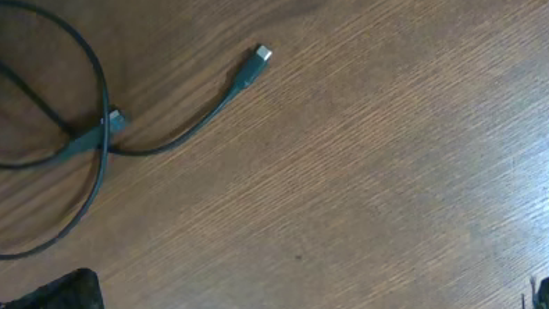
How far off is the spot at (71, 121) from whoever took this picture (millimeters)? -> 323mm
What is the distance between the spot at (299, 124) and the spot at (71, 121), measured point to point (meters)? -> 0.158m
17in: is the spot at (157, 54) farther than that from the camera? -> No
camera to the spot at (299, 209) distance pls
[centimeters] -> 30.3cm
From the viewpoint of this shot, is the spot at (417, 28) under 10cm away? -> No
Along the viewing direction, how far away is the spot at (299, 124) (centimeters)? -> 29.3cm
